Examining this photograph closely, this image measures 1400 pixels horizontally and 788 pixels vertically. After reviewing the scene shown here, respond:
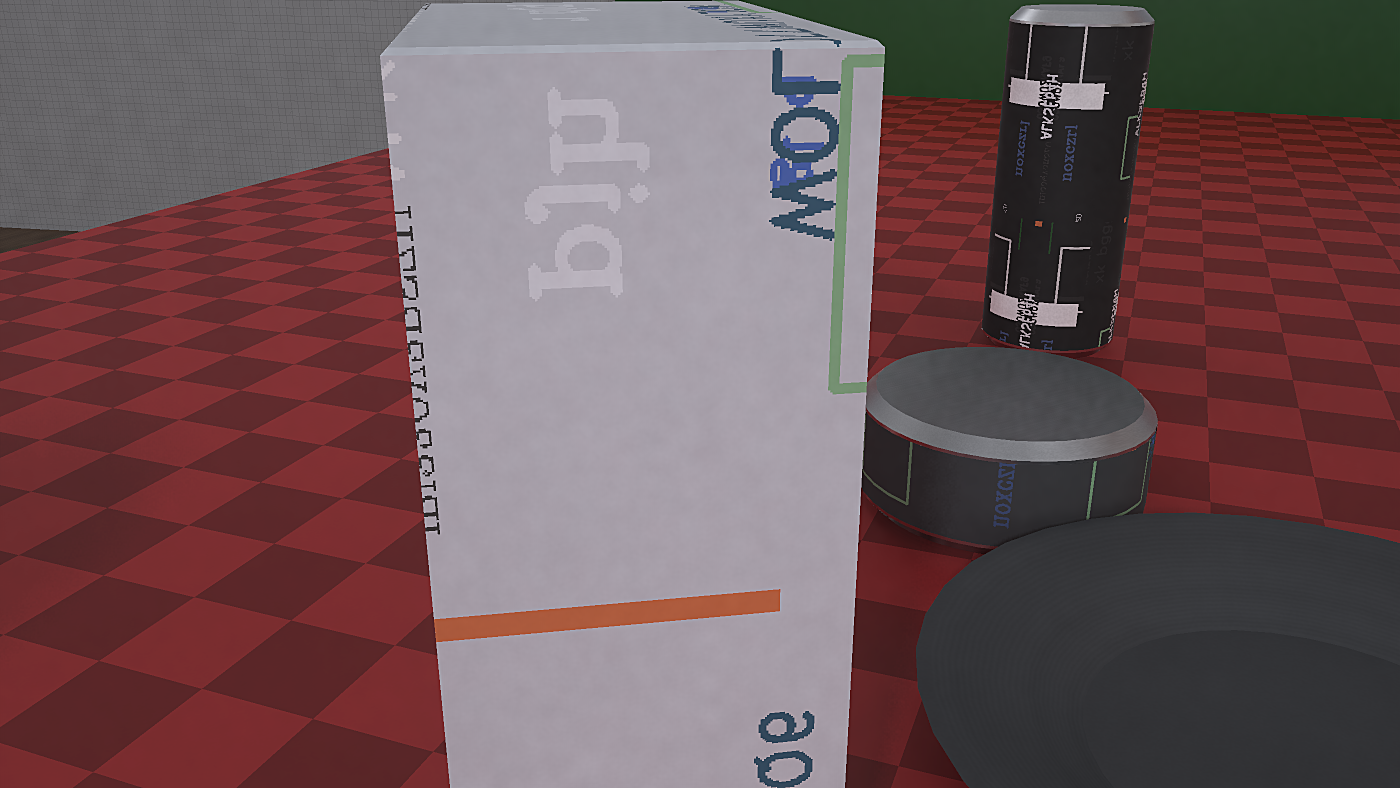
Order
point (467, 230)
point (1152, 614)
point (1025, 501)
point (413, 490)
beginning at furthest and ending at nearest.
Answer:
1. point (413, 490)
2. point (1025, 501)
3. point (1152, 614)
4. point (467, 230)

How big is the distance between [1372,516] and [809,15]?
0.994 m

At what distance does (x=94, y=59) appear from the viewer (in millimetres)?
3036

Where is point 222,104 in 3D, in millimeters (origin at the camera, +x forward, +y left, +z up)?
(3010, 1213, 735)

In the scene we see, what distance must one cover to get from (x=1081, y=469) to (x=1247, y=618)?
0.177 ft

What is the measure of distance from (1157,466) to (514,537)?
0.284 meters

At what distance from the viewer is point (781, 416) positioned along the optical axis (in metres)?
0.158

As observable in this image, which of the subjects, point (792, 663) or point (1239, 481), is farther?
point (1239, 481)

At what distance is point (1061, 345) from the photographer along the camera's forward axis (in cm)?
47.3

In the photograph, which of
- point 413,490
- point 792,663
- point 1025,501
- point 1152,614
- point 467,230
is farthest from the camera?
point 413,490

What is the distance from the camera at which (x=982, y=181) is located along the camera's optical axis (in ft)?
2.680

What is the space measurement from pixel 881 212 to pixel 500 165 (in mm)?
609

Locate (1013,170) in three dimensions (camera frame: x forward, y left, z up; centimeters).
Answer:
(46.1, -12.2, 8.7)

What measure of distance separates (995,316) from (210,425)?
30.4cm

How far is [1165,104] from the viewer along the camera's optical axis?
1.147 m

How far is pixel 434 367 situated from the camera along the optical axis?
0.148m

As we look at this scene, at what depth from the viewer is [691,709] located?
0.173m

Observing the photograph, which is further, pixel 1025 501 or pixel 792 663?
pixel 1025 501

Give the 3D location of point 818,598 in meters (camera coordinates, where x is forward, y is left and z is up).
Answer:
(0.170, -0.017, -0.029)

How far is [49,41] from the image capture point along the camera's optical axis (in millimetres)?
3043

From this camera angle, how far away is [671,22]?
17.0 centimetres

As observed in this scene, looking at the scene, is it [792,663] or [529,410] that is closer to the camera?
[529,410]
